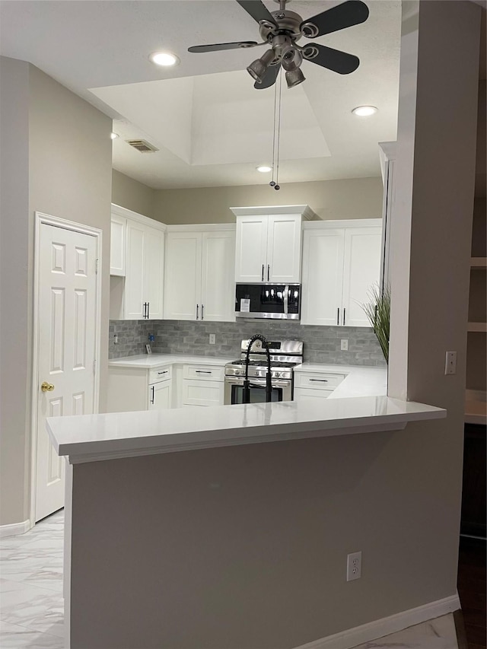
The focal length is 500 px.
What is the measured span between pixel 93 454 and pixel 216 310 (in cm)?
422

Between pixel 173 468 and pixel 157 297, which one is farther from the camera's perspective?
pixel 157 297

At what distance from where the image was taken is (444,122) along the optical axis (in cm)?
231

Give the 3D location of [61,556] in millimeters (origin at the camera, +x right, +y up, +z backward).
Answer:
(-1059, -1349, -2900)

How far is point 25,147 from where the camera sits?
3.12 m

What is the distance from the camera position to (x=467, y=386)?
3387 millimetres

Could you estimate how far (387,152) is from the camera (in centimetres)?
309

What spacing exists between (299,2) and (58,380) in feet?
8.95

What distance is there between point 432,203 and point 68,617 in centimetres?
216

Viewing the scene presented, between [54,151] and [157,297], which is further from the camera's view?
[157,297]

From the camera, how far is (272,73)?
251cm

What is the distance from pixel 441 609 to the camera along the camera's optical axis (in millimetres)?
2377

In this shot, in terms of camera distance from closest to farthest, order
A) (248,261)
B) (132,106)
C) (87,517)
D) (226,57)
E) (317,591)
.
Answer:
(87,517), (317,591), (226,57), (132,106), (248,261)

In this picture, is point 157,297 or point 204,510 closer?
point 204,510

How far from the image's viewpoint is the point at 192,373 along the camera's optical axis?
5.58 m

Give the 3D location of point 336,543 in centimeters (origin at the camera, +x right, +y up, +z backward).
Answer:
(39, -93, -211)

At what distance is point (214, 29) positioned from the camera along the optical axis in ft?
8.82

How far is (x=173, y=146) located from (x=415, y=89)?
302 cm

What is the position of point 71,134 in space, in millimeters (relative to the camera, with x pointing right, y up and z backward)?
(-1223, 1356, -3557)

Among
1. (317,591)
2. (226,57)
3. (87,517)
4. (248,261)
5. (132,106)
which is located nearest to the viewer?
(87,517)

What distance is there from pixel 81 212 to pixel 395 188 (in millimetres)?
2327

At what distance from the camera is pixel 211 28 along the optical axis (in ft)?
8.79

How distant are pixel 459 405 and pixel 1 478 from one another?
2723 mm
